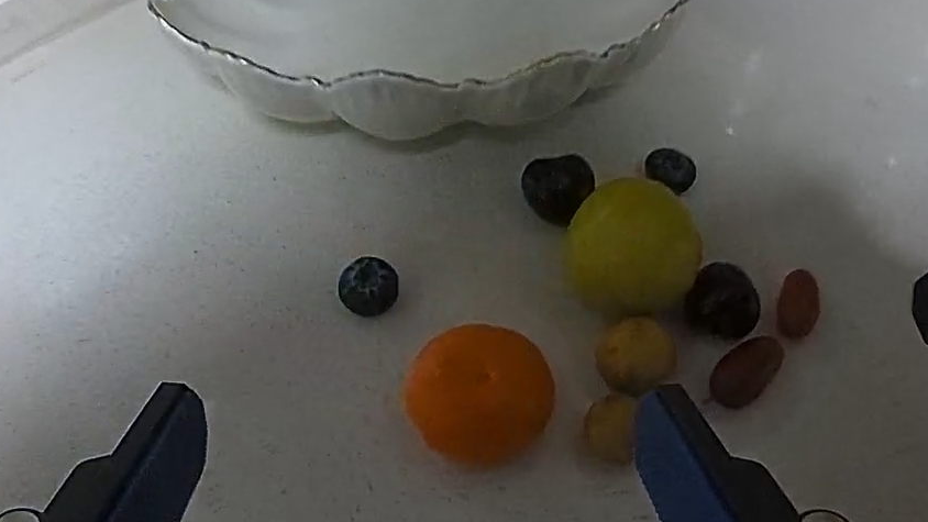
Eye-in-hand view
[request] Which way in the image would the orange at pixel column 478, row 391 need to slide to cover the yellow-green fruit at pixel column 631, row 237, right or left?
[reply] right
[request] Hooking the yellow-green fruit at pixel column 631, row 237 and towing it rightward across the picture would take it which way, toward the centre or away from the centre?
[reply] away from the centre
